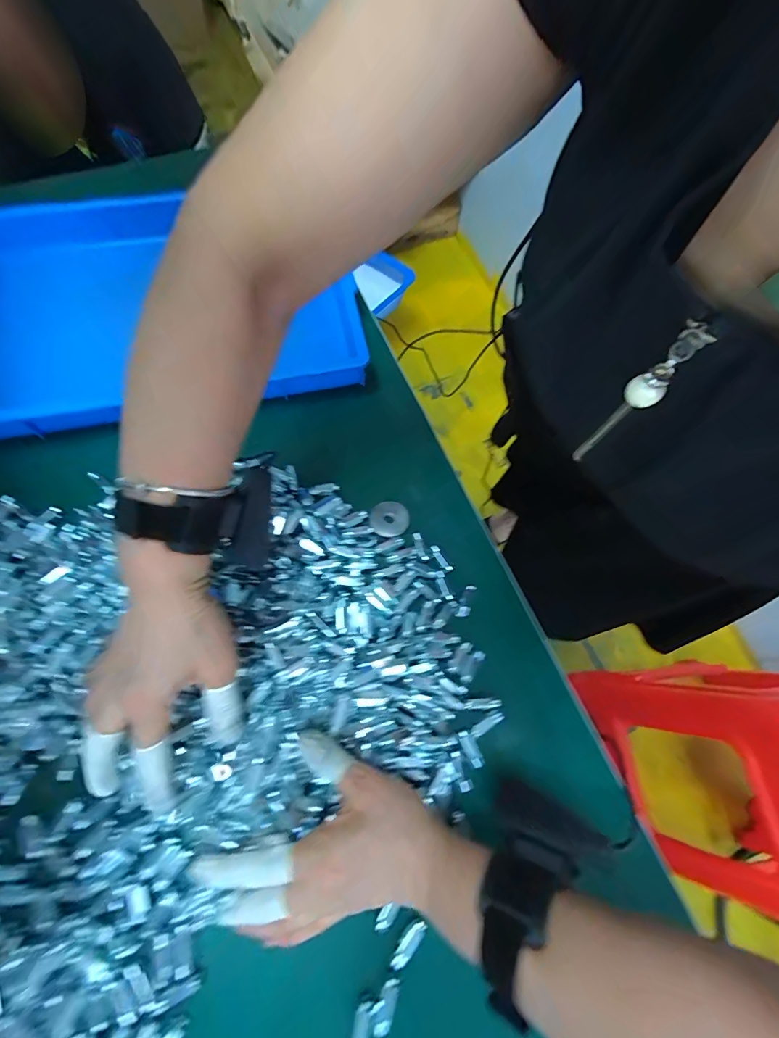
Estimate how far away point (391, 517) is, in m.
0.397
